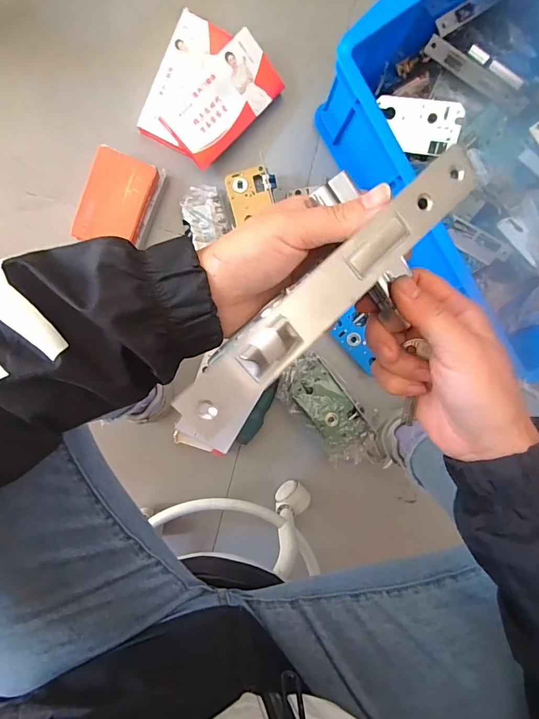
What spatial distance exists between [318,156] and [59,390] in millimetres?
586

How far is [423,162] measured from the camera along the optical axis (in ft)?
1.85

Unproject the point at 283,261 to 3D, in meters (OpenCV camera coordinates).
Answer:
(0.007, -0.049, 0.197)

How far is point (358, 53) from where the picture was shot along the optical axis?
0.47 m

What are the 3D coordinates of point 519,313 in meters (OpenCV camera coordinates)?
(0.380, -0.070, 0.599)

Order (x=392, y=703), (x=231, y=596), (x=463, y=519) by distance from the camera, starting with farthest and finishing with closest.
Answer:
(x=231, y=596), (x=392, y=703), (x=463, y=519)

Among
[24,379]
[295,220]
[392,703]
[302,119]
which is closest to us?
[24,379]

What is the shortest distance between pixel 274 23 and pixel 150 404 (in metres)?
0.59

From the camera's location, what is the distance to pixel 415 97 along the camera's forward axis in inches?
22.07

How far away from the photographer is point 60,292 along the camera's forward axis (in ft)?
0.58

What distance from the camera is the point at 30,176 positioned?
604mm

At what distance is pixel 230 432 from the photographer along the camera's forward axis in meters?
0.62

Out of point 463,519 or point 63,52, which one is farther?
point 63,52

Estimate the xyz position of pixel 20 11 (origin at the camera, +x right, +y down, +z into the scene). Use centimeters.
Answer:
(-35.5, -49.5, 56.1)

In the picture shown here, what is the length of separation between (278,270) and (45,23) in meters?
0.66

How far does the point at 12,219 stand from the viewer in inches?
23.88

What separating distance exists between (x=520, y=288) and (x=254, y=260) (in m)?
0.56

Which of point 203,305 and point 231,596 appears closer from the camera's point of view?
point 203,305

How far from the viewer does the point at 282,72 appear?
0.60m

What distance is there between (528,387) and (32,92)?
0.81 m

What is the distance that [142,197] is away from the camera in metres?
0.57

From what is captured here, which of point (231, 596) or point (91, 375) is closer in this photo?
point (91, 375)

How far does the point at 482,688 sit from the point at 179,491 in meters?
0.50
